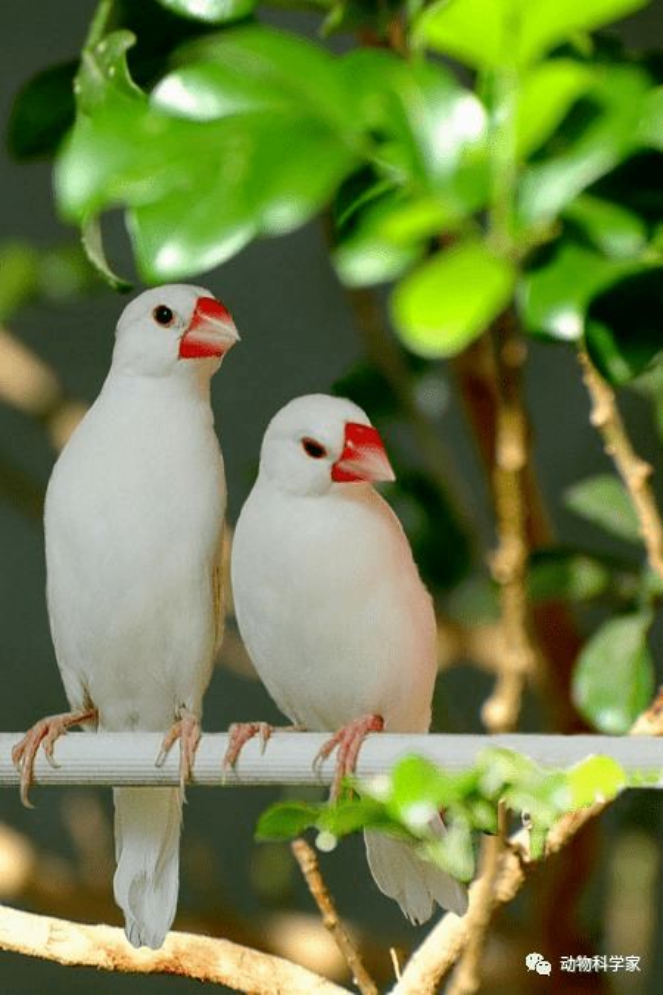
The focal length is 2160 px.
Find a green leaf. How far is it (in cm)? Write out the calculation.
Location: (237, 195)
Opposite edges: (137, 256), (332, 136)
Size in the image = √((332 − 137)² + (256 − 136)²) = 229 px
Actual size ≈ 4.6 cm
Distance from the camera = focal length × actual size ÷ size in the image = 2160 × 4.6 ÷ 229 = 43.4 cm
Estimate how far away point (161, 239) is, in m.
0.439
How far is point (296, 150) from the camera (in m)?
0.430
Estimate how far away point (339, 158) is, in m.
0.431
